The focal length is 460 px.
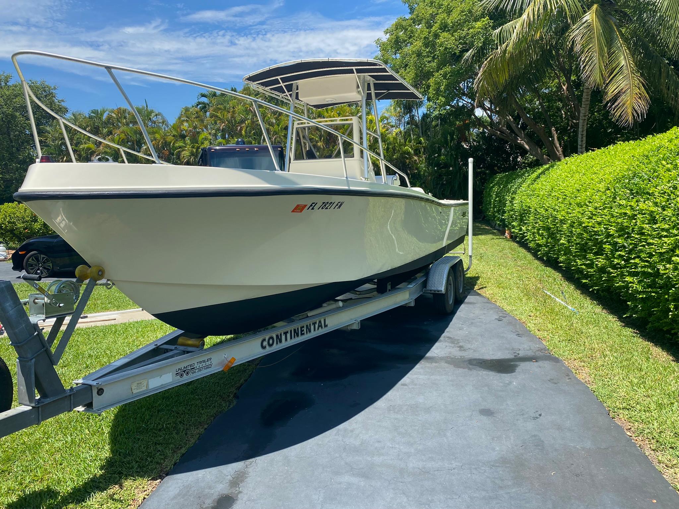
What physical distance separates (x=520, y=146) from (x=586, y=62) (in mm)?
10005

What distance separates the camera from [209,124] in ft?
39.3

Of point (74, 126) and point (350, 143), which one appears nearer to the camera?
point (74, 126)

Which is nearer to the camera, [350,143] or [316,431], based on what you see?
[316,431]

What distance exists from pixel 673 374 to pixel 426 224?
10.1 feet

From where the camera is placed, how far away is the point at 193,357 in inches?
135

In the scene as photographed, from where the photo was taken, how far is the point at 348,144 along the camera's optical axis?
5.37 m

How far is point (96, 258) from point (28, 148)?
30654 millimetres

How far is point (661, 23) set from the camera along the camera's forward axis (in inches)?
430

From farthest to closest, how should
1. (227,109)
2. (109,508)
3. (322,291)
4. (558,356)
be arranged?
1. (227,109)
2. (558,356)
3. (322,291)
4. (109,508)

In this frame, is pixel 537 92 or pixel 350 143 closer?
pixel 350 143

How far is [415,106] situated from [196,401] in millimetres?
24432

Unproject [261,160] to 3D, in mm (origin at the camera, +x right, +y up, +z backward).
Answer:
(-1040, 1251, -6148)

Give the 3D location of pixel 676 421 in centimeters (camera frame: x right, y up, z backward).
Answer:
(253, -125, -348)

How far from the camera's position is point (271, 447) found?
339cm

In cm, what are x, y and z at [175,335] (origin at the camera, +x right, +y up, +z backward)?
(-147, -72, -415)

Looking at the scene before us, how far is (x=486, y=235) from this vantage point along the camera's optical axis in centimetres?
1611

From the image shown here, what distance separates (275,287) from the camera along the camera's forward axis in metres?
3.77

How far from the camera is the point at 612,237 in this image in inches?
238

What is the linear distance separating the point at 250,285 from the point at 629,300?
482cm

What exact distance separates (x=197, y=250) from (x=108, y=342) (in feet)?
10.9

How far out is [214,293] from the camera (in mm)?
3533

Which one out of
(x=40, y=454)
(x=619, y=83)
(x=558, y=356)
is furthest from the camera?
(x=619, y=83)
